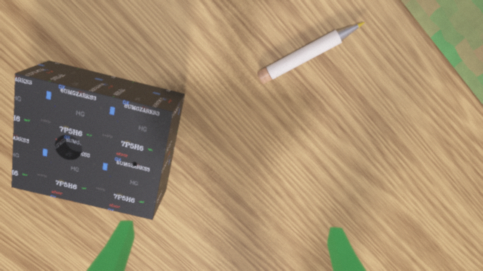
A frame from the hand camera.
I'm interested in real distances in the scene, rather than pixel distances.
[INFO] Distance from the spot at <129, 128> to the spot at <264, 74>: 0.120 m
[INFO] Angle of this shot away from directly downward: 21 degrees
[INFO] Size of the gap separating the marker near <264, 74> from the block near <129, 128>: 0.068 m
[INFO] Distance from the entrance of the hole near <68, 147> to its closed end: 0.018 m
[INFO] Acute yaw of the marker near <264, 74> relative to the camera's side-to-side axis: 29 degrees
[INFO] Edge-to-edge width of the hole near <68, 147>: 0.023 m
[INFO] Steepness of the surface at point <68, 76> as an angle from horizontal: 90 degrees
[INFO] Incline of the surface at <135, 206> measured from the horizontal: 0 degrees
